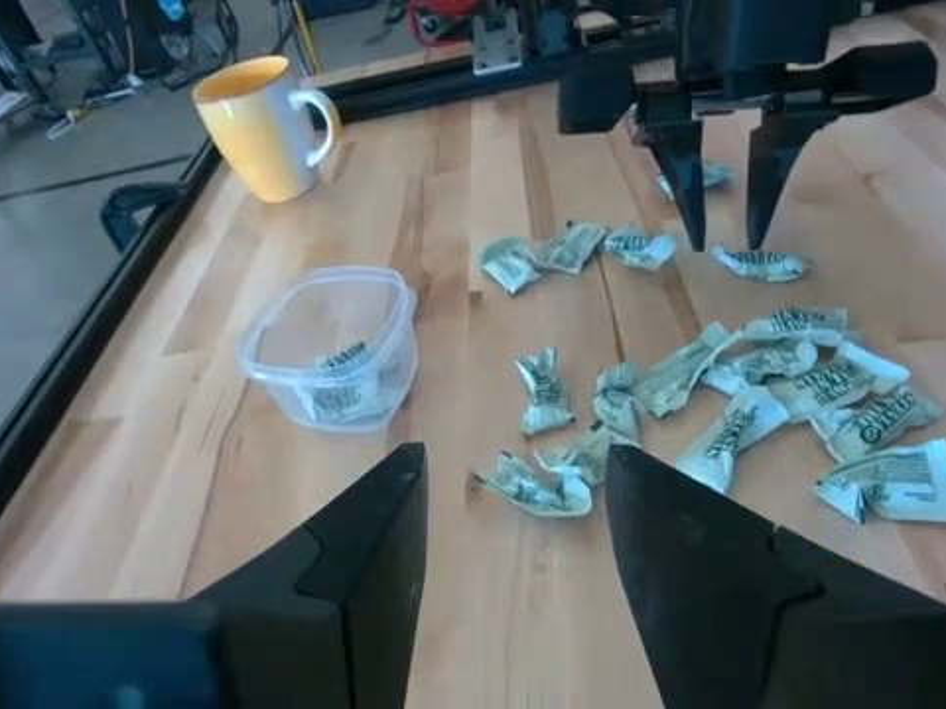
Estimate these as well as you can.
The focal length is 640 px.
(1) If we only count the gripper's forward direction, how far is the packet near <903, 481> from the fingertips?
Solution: 127 mm
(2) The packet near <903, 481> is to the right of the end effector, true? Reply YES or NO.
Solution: YES
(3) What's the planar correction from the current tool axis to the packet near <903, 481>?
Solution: 167 mm right / 77 mm down
